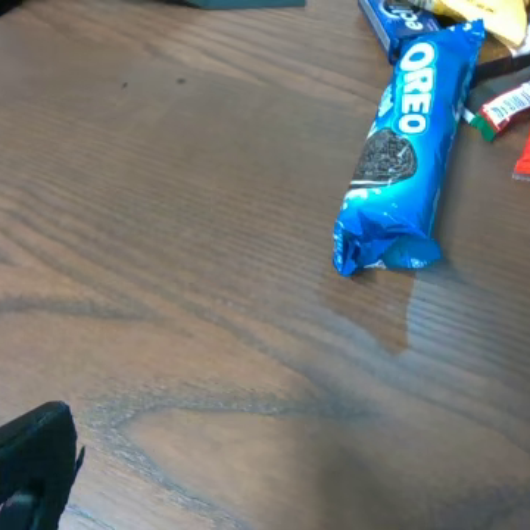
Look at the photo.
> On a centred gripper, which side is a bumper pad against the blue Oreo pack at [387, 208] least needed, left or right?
Left.
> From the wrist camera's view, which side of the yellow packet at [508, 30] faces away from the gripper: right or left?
Right.
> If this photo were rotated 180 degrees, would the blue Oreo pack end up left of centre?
Yes.
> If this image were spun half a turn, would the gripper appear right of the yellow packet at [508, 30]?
Yes.
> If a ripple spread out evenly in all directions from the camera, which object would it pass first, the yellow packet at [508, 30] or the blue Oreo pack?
The blue Oreo pack.
